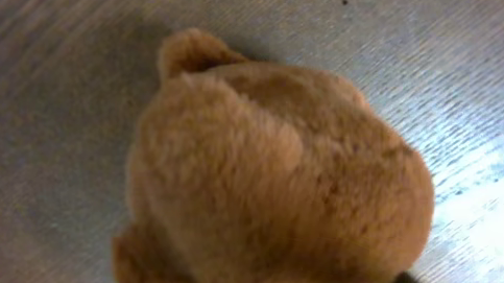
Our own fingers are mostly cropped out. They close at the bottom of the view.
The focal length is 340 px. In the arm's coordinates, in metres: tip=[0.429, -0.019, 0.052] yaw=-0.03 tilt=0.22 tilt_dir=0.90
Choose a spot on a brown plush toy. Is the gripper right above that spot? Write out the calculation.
Brown plush toy: at (267, 244)
Going straight down, the gripper lands at: (265, 280)
Gap right in the image: about -0.002 m
Gap up in the image: about 0.020 m
Image right, in the arm's axes = (cos(yaw), sin(yaw)) = (cos(-0.03), sin(-0.03)) = (1.000, -0.030)
Image up, in the arm's axes = (-sin(yaw), cos(yaw)) = (0.030, 1.000)
Move = gap right * image right + gap up * image up = -0.002 * (1.000, -0.030) + 0.020 * (0.030, 1.000) = (-0.001, 0.020) m
New position = tip + move = (0.429, -0.019) + (-0.001, 0.020) = (0.428, 0.001) m
Distance to move = sqrt((-0.001)^2 + 0.020^2) = 0.02002 m
Lined up (within 0.02 m)? 0.02002 >= 0.02, so no
